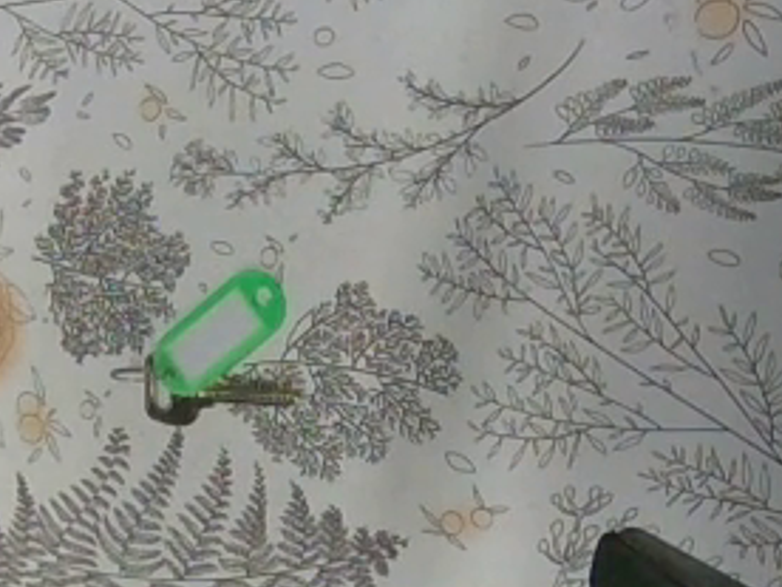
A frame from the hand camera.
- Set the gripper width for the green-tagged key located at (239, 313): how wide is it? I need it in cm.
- 2.2 cm.
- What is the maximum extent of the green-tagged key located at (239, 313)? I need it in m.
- 0.051 m.
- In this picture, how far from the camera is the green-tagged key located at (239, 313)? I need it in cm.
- 34.6 cm.
